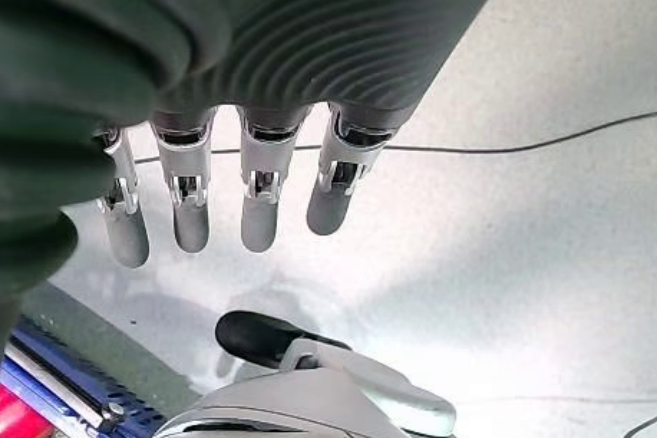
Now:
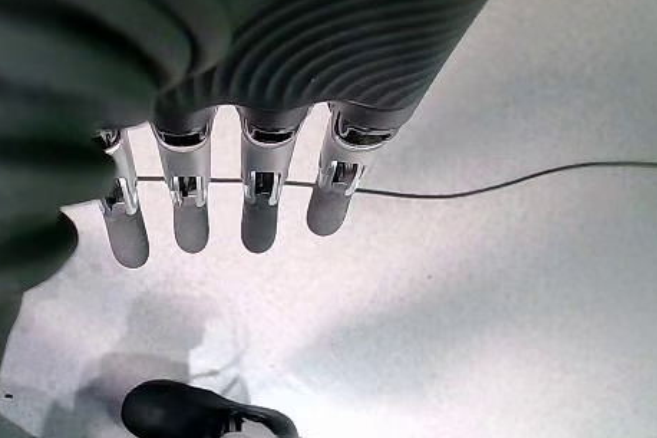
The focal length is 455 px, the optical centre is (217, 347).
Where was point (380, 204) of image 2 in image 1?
[444, 161]
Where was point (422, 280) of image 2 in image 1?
[482, 229]
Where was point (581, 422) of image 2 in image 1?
[640, 363]
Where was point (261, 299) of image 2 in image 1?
[331, 248]
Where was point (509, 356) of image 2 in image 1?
[567, 299]
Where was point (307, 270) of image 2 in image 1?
[373, 222]
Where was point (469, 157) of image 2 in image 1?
[538, 111]
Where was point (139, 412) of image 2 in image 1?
[226, 334]
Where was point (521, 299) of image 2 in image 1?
[584, 245]
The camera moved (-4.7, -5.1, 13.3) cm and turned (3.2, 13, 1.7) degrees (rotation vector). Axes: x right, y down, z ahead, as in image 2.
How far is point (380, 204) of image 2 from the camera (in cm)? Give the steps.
Same point in image 1: (444, 161)
Lens distortion: small
With the camera's turn undone = (444, 161) rotated by (-3.2, -13, -1.7) degrees = (319, 199)
Parallax in x = 319 - 380 = -61 px
Pixels from centre = 319 - 217 = 102 px
Depth = (focal length * move right - pixels from centre * move ahead) / parallax = (455 * (-4.7) - 102 * 13.3) / (-61) = (-2138.5 - 1356.6) / (-61) = -3495.1 / (-61) = 57.3 cm
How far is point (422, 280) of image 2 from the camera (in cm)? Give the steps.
Same point in image 1: (482, 229)
Lens distortion: small
With the camera's turn undone = (482, 229) rotated by (-3.2, -13, -1.7) degrees = (353, 260)
Parallax in x = 353 - 422 = -69 px
Pixels from centre = 353 - 217 = 136 px
Depth = (focal length * move right - pixels from centre * move ahead) / parallax = (455 * (-4.7) - 136 * 13.3) / (-69) = (-2138.5 - 1808.8) / (-69) = -3947.3 / (-69) = 57.2 cm
